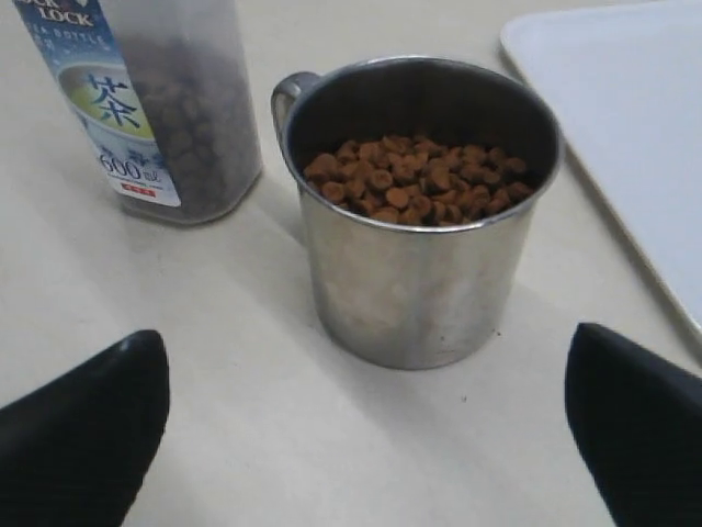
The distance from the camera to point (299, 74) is 8 inches.
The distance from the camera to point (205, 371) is 8 inches.
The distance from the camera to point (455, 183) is 7 inches.
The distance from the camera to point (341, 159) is 7 inches.
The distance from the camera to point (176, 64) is 7 inches.
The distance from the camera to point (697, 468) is 3 inches.
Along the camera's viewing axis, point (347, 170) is 7 inches out.
